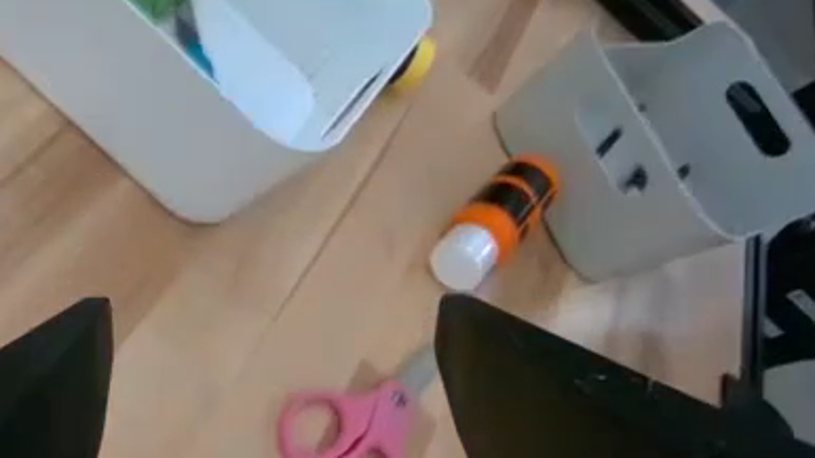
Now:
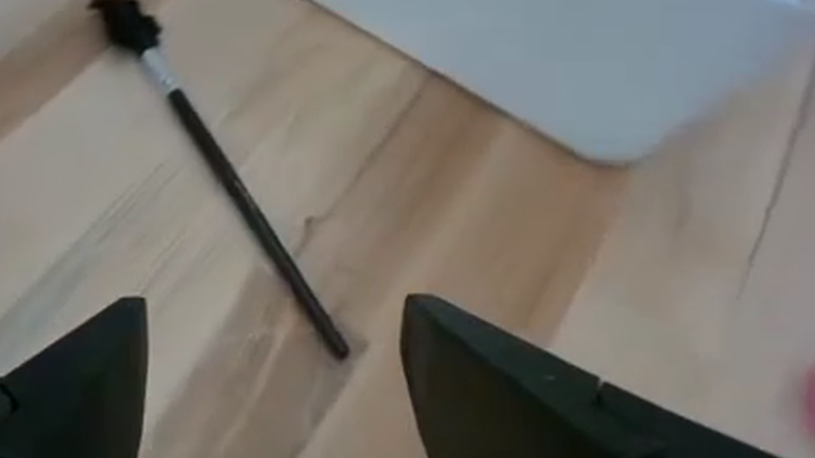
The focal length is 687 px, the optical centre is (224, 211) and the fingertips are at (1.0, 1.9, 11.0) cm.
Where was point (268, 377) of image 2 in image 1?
out of view
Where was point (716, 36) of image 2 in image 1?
[248, 154]
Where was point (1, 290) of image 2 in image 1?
out of view
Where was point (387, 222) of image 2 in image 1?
out of view
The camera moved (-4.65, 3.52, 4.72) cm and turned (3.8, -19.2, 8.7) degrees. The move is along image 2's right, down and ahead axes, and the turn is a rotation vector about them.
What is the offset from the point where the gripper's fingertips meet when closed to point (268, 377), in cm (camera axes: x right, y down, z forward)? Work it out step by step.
Same point in image 1: out of view, so can't triangulate
Depth by eye ≈ 18.9 cm
Right of the camera = (x − centre x) × depth / focal length = (268 − 224) × 18.9 / 687 = 1.2 cm
Down from the camera = (y − centre y) × depth / focal length = (377 − 211) × 18.9 / 687 = 4.6 cm
From the fingertips = (right, down, depth) − fingertips = (1.2, 4.6, 18.9) − (1.0, 1.9, 11.0) = (0.2, 2.7, 7.9) cm
Would closing now pinch that exact spot? no
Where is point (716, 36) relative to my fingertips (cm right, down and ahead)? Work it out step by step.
Same point in image 1: (248, 154)
Lens distortion: small
Without the rotation = (248, 154) rotated by (-3.8, 19.2, -8.7) degrees = (483, 176)
Disparity in x = 483 − 716 = -233 px
Pixels from centre = 483 − 224 = 259 px
Depth = (focal length × move right − pixels from centre × move ahead) / disparity = (687 × (-4.65) − 259 × 4.72) / (-233) = (-3194.55 − 1222.48) / (-233) = -4417.03 / (-233) = 19.0 cm
Right of the camera ≈ 13.9 cm
Down from the camera ≈ -4.9 cm
From the fingertips = (right, down, depth) − fingertips = (13.9, -4.9, 19.0) − (1.0, 1.9, 11.0) = (12.9, -6.8, 8.0) cm
Would closing now pinch that exact spot? no
